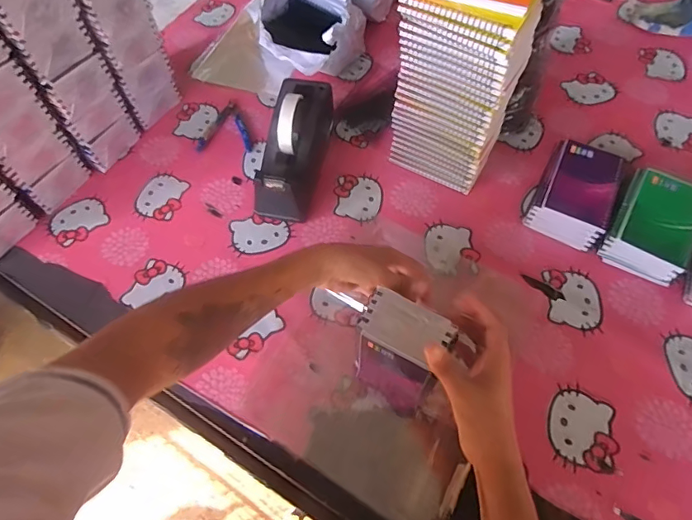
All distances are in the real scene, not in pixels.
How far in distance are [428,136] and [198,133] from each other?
1.265 ft

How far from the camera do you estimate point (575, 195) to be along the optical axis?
63.2 cm

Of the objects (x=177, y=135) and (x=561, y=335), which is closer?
(x=561, y=335)

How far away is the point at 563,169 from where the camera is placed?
25.86 inches

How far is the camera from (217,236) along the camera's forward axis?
0.692 meters

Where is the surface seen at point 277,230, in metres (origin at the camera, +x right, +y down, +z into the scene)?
(-0.101, -0.047, 0.693)

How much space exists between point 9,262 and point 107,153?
0.693 feet

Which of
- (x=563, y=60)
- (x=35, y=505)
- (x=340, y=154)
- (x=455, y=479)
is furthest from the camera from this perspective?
(x=563, y=60)

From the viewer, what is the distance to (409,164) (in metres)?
0.727

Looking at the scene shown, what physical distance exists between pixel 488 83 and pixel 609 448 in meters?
0.430

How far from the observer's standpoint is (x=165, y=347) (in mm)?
408

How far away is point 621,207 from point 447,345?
13.63 inches

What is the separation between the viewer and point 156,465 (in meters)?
1.397

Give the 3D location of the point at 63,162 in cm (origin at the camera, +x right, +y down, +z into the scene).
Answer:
(-42.3, -14.9, 69.1)

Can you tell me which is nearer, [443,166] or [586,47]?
[443,166]

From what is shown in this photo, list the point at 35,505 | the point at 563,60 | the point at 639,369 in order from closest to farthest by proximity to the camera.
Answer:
the point at 35,505 → the point at 639,369 → the point at 563,60

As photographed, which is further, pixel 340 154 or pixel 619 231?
pixel 340 154

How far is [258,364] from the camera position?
1.980ft

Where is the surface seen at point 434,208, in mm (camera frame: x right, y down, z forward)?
(131, -80, 705)

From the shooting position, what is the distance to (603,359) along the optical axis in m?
0.602

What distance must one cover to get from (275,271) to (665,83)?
0.774 m

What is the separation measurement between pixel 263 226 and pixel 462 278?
29.0 cm

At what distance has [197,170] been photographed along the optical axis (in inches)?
29.36
